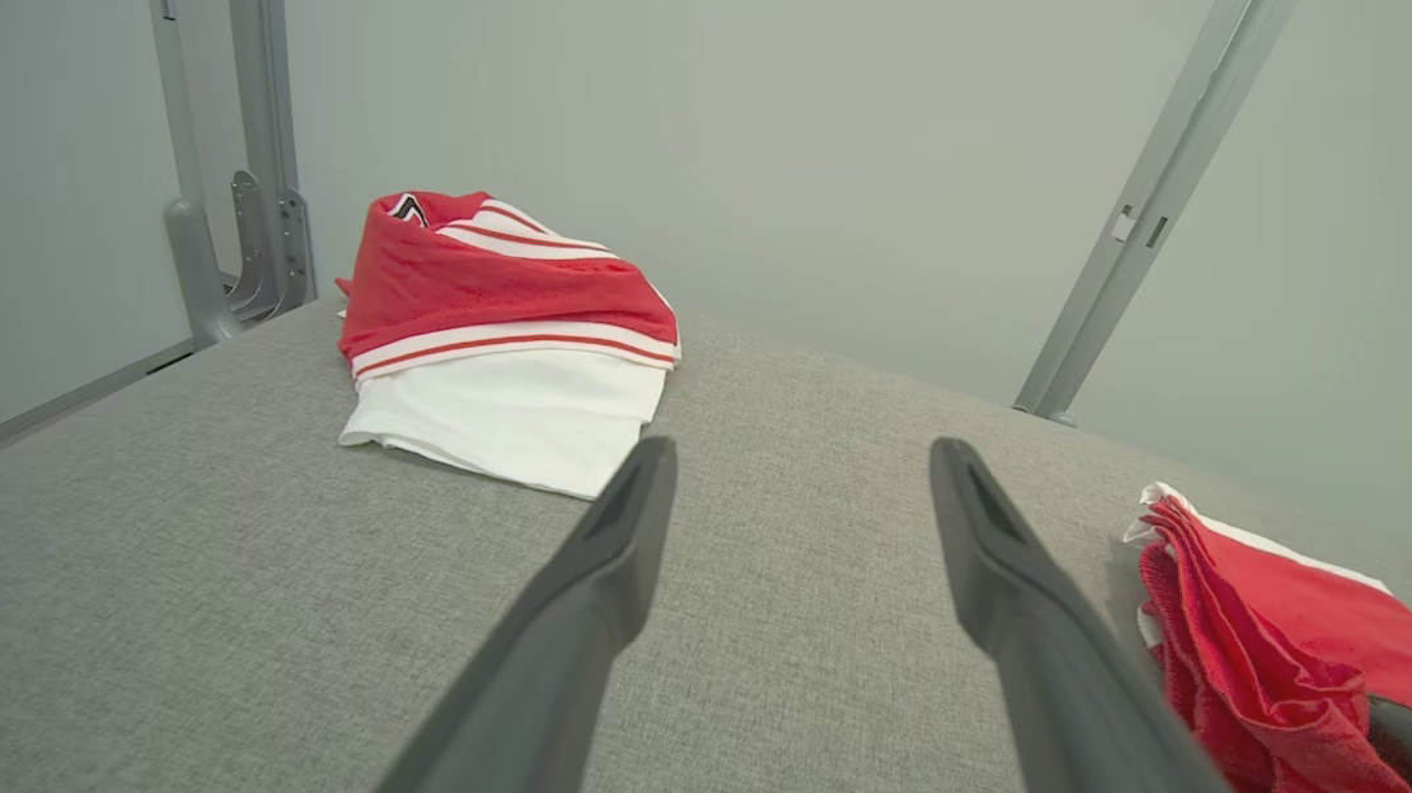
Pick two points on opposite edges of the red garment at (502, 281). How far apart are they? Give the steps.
Physical size ≈ 14.8 cm
Endpoints: (341, 287), (644, 276)
Apparent size = √((644 - 341)² + (287 - 276)²) = 303 px
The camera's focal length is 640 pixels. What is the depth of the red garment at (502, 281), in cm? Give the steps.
Distance from the camera = focal length × physical size / apparent size = 640 × 14.8 / 303 = 31.3 cm
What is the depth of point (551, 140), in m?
0.639
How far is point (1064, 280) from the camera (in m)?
0.661
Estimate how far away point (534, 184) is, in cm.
66.2
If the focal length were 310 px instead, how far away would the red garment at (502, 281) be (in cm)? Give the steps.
Distance from the camera = focal length × physical size / apparent size = 310 × 14.8 / 303 = 15.1 cm
